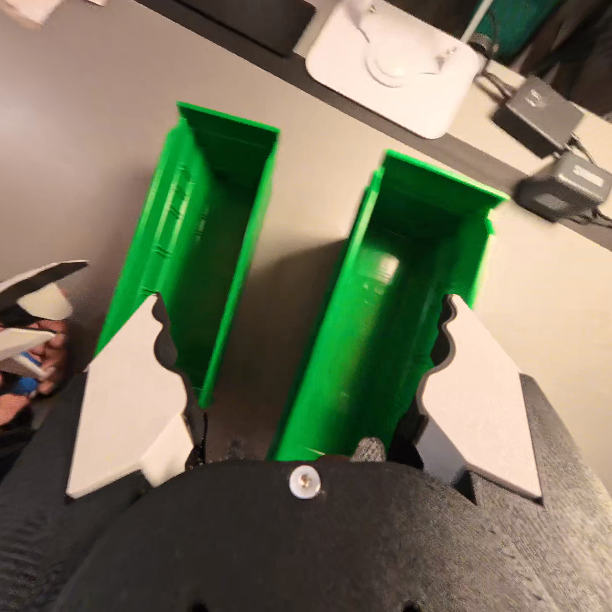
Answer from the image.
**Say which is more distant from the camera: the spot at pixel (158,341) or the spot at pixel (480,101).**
spot at pixel (480,101)

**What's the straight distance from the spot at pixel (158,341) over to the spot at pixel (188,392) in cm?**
2.9

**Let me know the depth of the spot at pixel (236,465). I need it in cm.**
5.3

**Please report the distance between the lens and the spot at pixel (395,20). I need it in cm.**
38.3

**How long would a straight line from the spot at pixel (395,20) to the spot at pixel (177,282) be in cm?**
49.8

